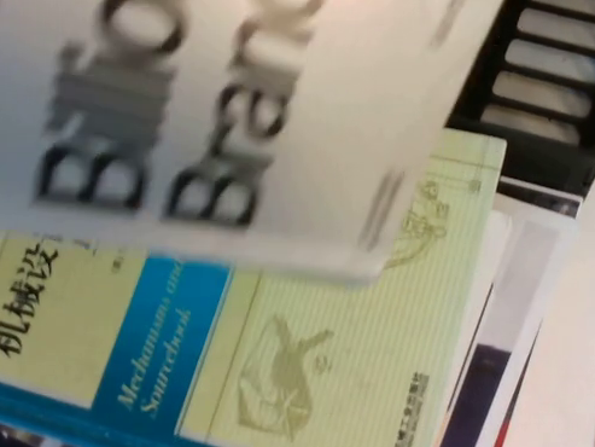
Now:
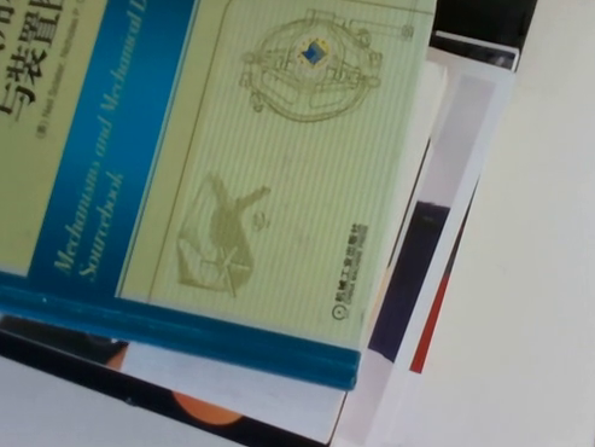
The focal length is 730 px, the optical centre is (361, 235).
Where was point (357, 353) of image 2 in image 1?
out of view
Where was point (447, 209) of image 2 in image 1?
[508, 353]
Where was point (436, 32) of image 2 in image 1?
[501, 180]
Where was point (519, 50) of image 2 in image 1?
[583, 198]
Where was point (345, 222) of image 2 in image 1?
[407, 370]
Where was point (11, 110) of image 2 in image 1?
[88, 245]
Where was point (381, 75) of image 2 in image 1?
[448, 226]
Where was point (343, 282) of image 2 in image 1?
[402, 432]
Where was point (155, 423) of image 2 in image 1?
out of view
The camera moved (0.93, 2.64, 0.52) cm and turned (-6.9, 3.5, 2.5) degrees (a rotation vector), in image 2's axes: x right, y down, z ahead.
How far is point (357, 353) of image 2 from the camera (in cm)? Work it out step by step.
In image 1: out of view, so can't triangulate
Depth ≈ 32.1 cm
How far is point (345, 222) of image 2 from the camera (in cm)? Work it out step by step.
In image 1: (407, 370)
Lens distortion: small
Corrected for the turn = (407, 370) rotated by (6.9, -3.5, -2.5) degrees = (366, 279)
Disparity in y = 279 − 222 = 57 px
Pixels from centre = 279 − 235 = 44 px
Depth = (focal length × move down − pixels from centre × move ahead) ÷ disparity = (730 × 2.64 − 44 × 0.52) ÷ 57 = (1927.2 − 22.88) ÷ 57 = 1904.32 ÷ 57 = 33.4 cm
